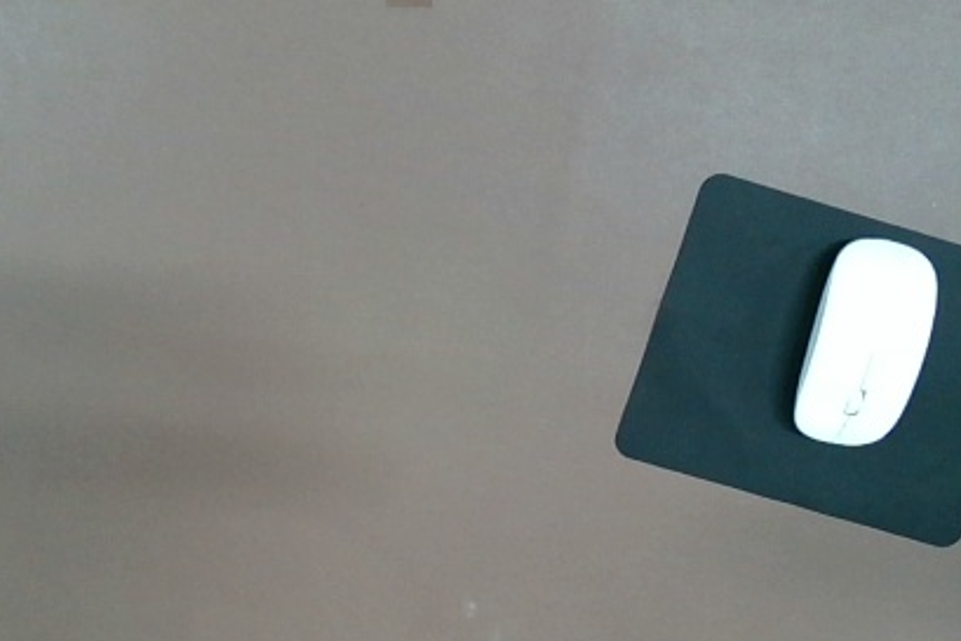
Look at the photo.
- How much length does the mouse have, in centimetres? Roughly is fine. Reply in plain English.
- I make the mouse about 11 cm.
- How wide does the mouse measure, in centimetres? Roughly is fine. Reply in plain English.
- About 6 cm, judging by the image.
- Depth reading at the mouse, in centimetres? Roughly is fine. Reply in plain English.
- 48 cm, roughly.
